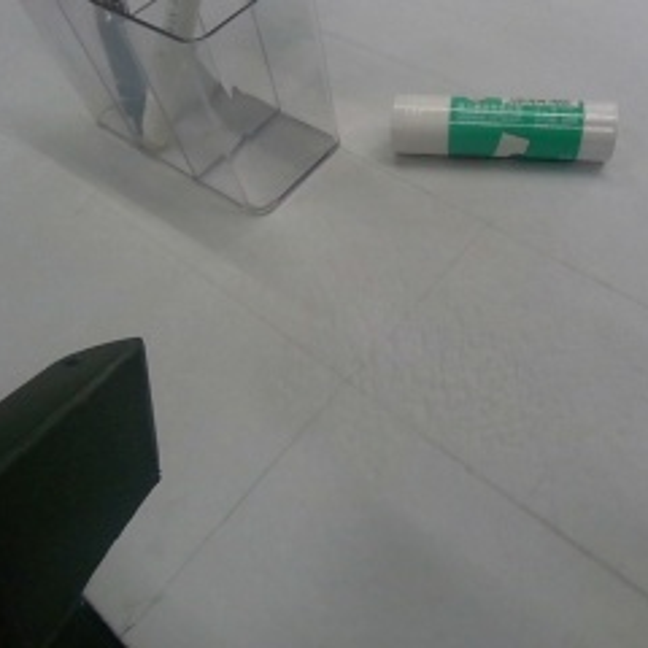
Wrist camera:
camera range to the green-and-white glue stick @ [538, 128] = 0.250 m.
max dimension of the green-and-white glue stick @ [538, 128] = 0.095 m.
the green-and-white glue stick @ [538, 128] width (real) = 0.024 m.
